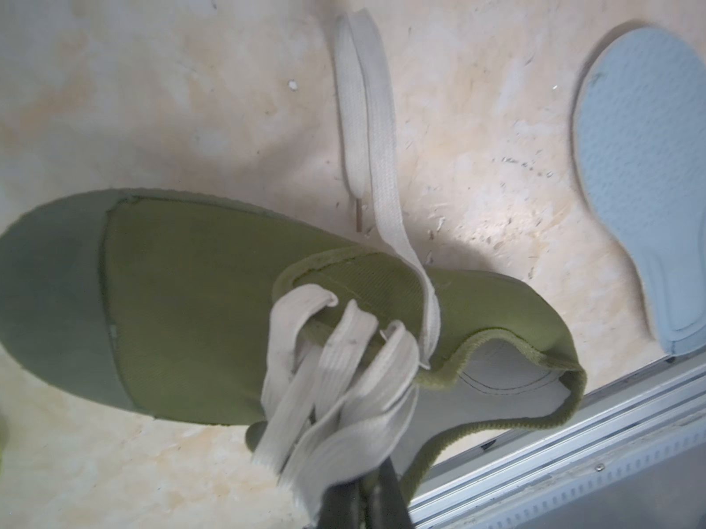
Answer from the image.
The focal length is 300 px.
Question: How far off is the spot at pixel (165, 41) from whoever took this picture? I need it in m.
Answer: Roughly 0.127 m.

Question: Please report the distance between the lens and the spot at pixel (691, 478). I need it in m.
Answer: 0.340 m or so.

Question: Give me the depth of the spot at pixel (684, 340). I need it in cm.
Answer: Approximately 24.0 cm.

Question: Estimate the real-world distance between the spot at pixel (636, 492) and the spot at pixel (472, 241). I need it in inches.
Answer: About 15.2 in.

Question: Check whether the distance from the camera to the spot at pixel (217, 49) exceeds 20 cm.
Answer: No.

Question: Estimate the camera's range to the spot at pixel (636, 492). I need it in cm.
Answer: The depth is 32.9 cm.

